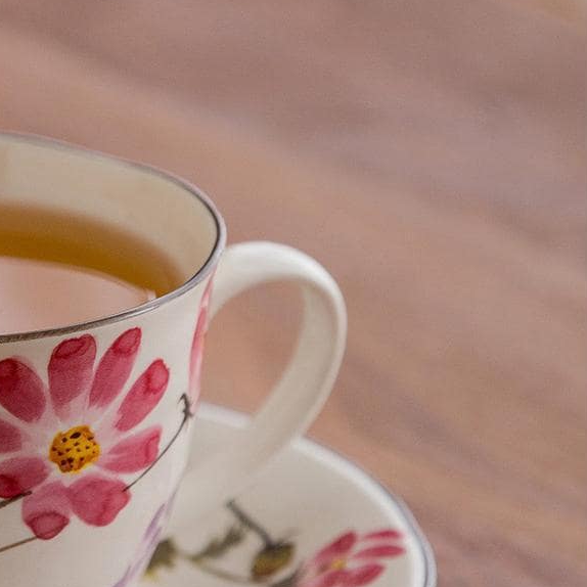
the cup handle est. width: 24 millimeters
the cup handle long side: 49 millimeters
